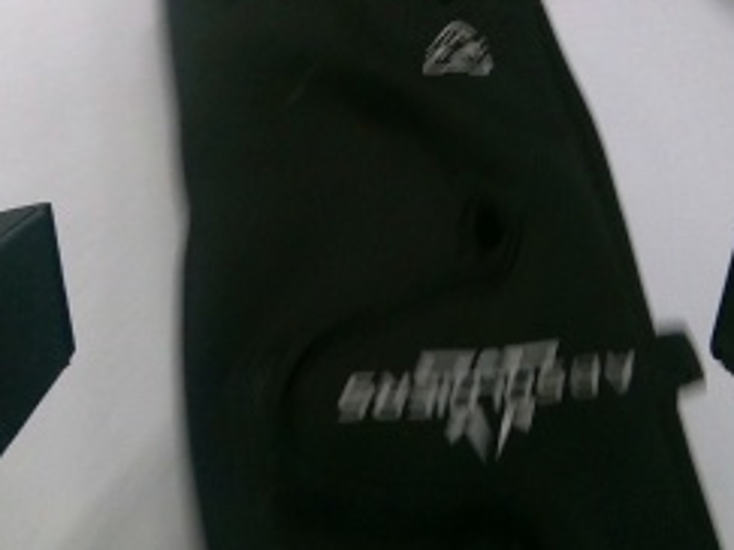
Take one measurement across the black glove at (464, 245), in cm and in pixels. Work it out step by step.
Physical size ≈ 11.0 cm
Endpoints: (184, 261), (625, 237)
Size in pixels = sqrt((625 - 184)^2 + (261 - 237)^2) = 442 px
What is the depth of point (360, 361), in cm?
13.6
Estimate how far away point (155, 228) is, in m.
0.162
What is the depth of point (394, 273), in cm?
14.9
